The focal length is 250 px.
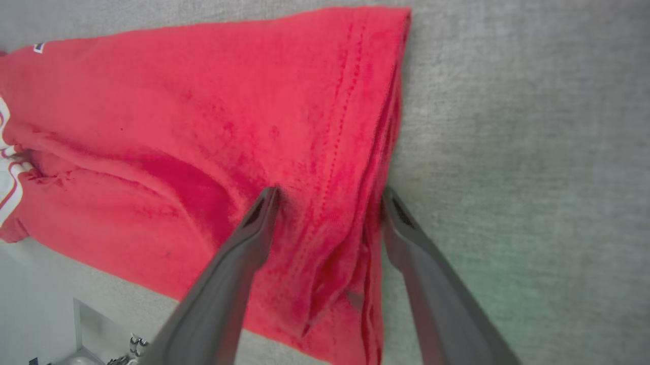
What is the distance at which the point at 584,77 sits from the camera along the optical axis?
0.229ft

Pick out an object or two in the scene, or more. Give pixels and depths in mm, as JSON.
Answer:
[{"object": "red garment", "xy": [202, 111], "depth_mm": 122}, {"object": "grey cushion", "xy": [533, 151], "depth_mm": 77}]

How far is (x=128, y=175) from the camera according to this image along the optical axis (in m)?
0.14

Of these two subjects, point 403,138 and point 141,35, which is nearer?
point 403,138

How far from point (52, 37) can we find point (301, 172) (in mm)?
250

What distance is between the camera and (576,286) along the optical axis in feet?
0.25

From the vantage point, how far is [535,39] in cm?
7.3

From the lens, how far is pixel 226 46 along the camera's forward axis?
0.11 m

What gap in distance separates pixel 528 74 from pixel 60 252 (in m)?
0.36

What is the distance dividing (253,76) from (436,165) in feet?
0.27

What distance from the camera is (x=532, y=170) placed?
3.05 inches

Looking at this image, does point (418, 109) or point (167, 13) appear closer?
point (418, 109)

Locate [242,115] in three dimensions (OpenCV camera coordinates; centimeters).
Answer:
(-3.7, -3.0, 11.4)

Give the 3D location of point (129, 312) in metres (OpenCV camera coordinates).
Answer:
(-0.156, 0.107, 0.190)

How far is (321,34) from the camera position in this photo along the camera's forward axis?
0.09 metres

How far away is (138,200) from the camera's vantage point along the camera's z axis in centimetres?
14.7

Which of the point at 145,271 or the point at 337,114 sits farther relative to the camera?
the point at 145,271
